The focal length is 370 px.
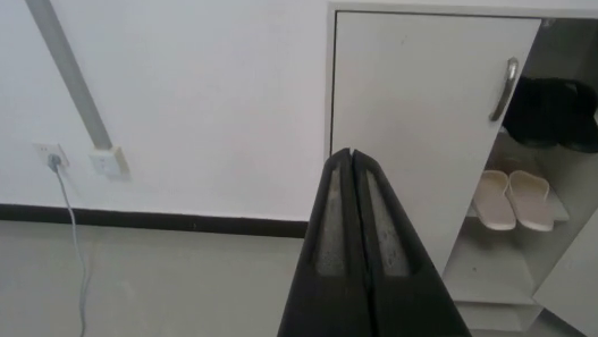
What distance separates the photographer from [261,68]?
714 millimetres

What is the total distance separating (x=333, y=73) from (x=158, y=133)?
20.96 inches

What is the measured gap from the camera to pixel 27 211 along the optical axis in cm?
104.6

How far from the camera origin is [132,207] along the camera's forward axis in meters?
0.994

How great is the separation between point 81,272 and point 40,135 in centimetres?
34.8

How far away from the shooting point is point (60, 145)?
0.888 m

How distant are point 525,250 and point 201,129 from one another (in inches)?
29.79

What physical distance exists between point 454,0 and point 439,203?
11.62 inches

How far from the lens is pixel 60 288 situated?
0.926 m

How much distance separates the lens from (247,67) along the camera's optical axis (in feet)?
2.349

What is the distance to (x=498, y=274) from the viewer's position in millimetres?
771

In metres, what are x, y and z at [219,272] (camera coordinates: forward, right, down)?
(0.931, -0.197, 0.261)

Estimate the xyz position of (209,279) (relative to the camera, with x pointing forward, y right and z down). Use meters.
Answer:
(0.921, -0.219, 0.275)

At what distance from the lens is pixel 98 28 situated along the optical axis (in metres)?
0.702

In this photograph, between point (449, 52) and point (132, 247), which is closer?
point (449, 52)

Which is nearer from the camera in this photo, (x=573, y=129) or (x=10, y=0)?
(x=573, y=129)

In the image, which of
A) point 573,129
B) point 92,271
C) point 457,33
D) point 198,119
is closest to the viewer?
point 457,33

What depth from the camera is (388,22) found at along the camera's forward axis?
0.394m

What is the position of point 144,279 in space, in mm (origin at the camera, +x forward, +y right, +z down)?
(930, -380, 275)

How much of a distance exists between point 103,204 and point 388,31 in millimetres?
888

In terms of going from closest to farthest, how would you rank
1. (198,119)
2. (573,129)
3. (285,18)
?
(573,129) → (285,18) → (198,119)

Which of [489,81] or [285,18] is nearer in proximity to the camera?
[489,81]

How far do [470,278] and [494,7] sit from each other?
58.8 centimetres
